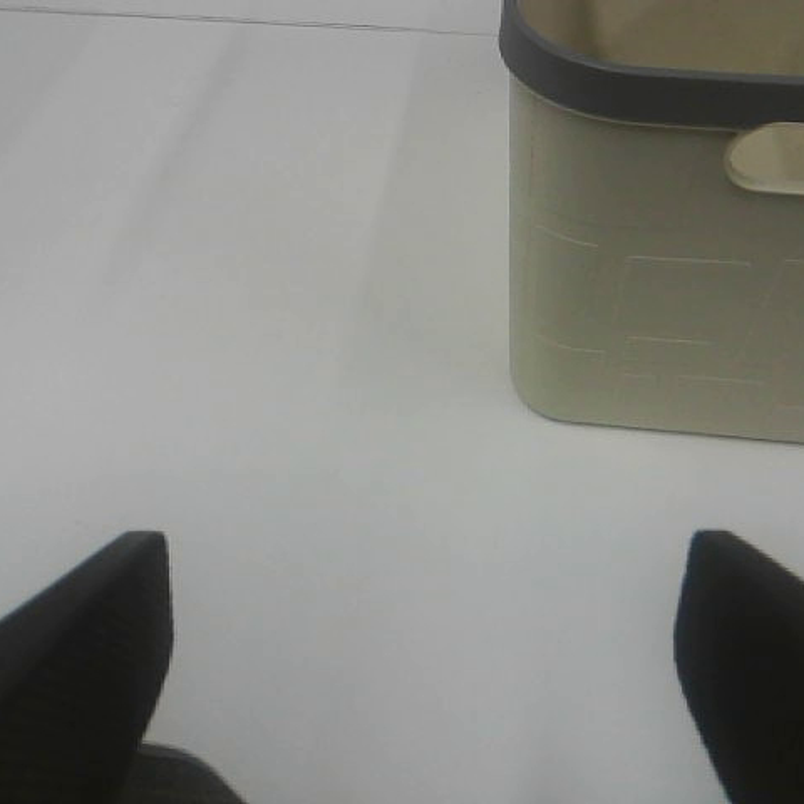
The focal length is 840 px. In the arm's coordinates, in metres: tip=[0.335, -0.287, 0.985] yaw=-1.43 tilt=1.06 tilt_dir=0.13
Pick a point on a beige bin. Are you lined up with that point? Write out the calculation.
Beige bin: pixel (726, 285)
Where the gripper would land if lowered straight down: below the image
Offset right in the image ≈ 0.128 m
Offset up in the image ≈ 0.188 m
Image right, in the arm's axes = (cos(yaw), sin(yaw)) = (cos(-1.43), sin(-1.43)) = (0.140, -0.990)
Image up, in the arm's axes = (-sin(yaw), cos(yaw)) = (0.990, 0.140)
Move = offset right × image right + offset up × image up = 0.128 × (0.140, -0.990) + 0.188 × (0.990, 0.140) = (0.204, -0.100) m
New position = tip + move = (0.335, -0.287) + (0.204, -0.100) = (0.539, -0.387) m
Distance to move = √(0.204² + (-0.100)²) = 0.227 m
Lined up (within 0.02 m)? 0.227 ≥ 0.02, so no
